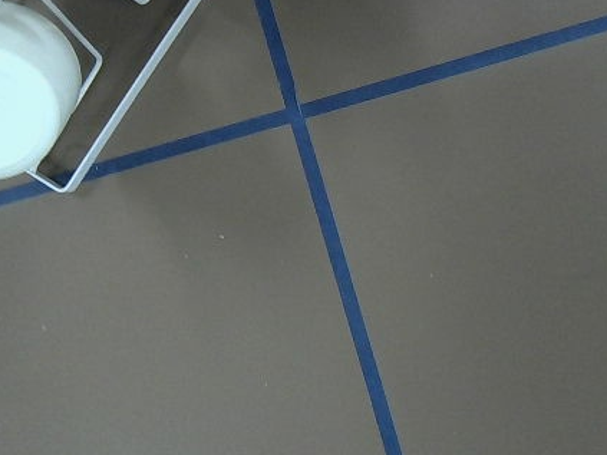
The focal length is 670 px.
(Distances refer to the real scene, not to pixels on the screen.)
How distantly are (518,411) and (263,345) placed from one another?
16.8 centimetres

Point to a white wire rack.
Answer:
(131, 78)

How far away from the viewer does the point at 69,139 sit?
0.425 m

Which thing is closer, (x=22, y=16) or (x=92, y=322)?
(x=22, y=16)

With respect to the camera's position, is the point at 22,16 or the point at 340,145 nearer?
the point at 22,16

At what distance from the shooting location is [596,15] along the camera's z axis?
421 mm

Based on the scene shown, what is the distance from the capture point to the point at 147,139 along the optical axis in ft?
1.398

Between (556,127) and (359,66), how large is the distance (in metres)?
0.132

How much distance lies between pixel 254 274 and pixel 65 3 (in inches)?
8.31

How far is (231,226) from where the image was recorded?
0.427m

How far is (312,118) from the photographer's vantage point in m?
0.425

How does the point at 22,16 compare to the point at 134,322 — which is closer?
the point at 22,16

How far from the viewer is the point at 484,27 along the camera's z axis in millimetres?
422

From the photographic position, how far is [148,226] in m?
0.428

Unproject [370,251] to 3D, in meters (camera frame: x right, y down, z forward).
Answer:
(0.043, 0.016, 0.427)

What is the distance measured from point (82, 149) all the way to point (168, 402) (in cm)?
17.0

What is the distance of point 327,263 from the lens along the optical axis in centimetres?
42.8

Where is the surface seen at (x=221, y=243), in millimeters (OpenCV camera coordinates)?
(-52, 10, 428)
